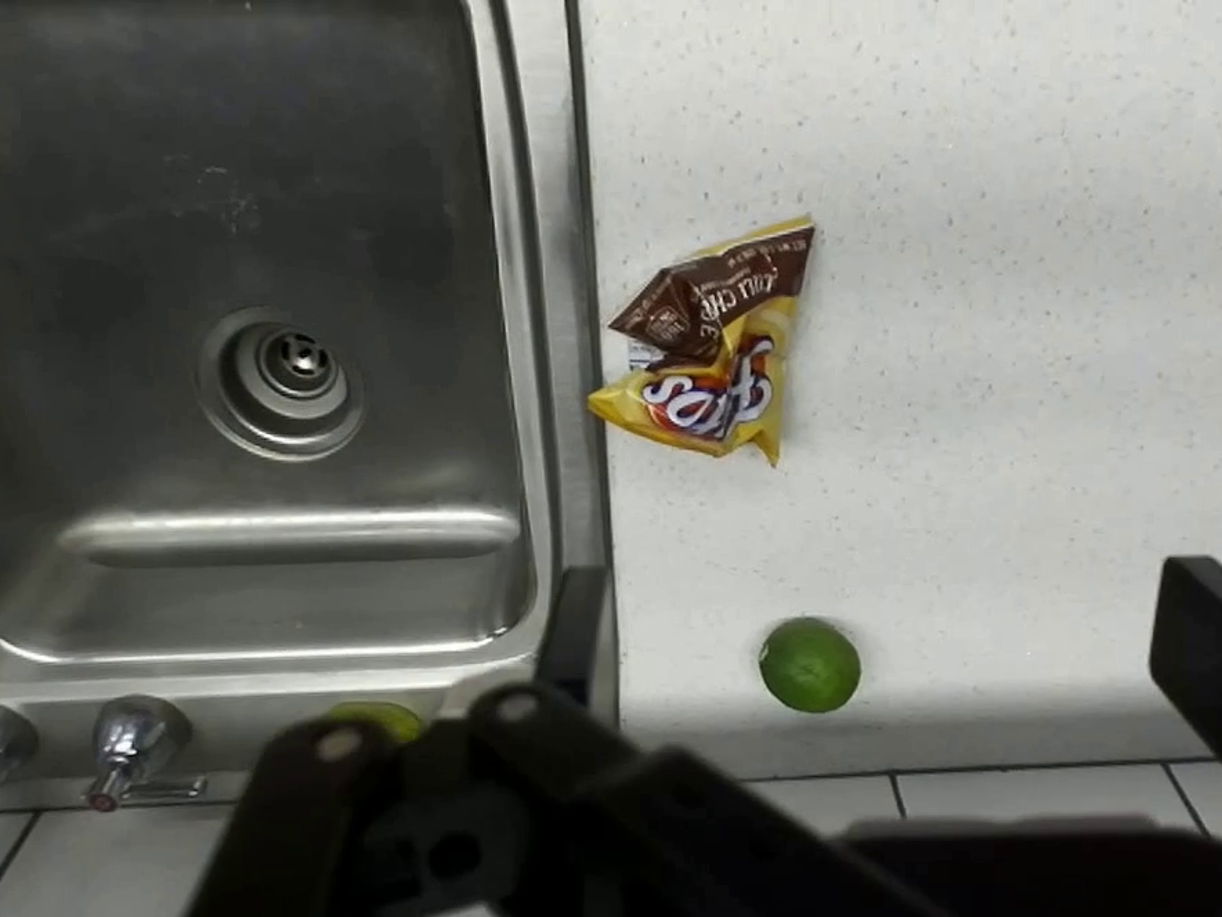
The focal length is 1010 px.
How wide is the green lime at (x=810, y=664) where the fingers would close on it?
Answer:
6.7 centimetres.
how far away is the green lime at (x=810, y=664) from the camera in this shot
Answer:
64.3 centimetres.
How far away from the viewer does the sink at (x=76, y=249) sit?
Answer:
63.9 centimetres.
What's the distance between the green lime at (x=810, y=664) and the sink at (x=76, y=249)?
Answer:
53.5 centimetres.
